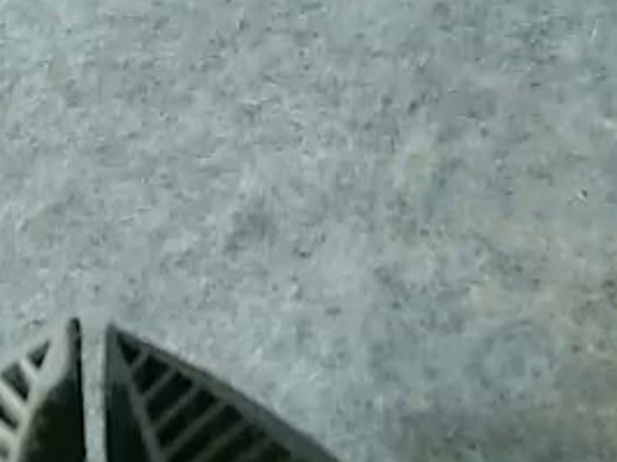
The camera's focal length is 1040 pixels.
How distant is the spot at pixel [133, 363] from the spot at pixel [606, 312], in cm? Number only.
10.2
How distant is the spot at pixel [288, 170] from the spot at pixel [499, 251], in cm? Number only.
5.0
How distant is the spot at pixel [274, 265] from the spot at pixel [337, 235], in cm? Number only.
1.4
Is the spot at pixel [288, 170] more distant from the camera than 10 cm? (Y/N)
Y
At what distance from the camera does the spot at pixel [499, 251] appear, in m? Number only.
0.205
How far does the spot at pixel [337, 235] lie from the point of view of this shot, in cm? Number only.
21.6
